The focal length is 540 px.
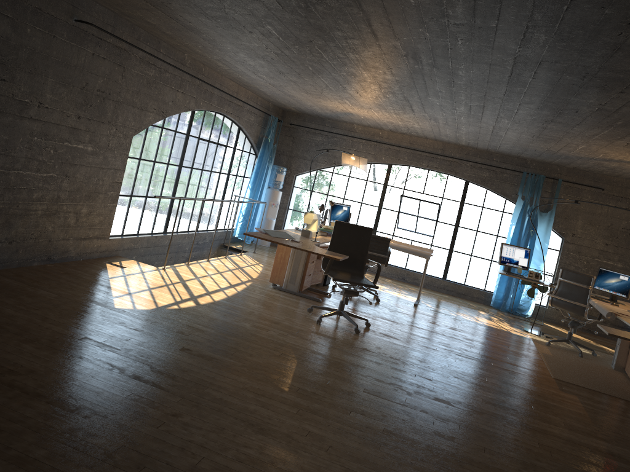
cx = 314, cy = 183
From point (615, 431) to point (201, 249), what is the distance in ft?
19.1

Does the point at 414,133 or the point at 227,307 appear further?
the point at 414,133

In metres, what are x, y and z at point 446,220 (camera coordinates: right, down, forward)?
(5.11, 1.44, 21.12)

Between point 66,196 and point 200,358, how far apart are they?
8.09ft

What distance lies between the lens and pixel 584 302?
6720 millimetres

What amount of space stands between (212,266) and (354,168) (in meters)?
2.39

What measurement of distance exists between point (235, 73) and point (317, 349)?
160 inches

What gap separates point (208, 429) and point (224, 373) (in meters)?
0.78

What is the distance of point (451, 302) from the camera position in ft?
28.0

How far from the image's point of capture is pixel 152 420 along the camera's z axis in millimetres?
2752

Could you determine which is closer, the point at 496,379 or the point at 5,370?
the point at 5,370

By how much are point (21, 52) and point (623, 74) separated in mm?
4481

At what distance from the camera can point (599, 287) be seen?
7067 mm

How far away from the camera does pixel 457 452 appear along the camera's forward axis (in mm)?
3212

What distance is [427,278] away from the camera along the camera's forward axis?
9328mm

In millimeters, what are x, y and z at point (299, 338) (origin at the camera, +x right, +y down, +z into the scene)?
(-131, 1355, 4722)

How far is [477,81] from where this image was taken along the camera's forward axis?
463 cm

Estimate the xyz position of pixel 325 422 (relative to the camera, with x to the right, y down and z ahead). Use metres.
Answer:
(0.06, 1.41, 3.20)

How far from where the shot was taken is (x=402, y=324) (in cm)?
618

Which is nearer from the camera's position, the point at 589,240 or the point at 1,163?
the point at 1,163

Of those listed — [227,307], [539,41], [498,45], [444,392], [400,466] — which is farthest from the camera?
[227,307]

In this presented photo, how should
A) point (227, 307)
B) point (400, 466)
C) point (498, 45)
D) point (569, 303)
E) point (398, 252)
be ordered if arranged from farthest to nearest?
point (398, 252) > point (569, 303) > point (227, 307) > point (498, 45) > point (400, 466)

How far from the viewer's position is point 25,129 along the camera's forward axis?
4.61 meters
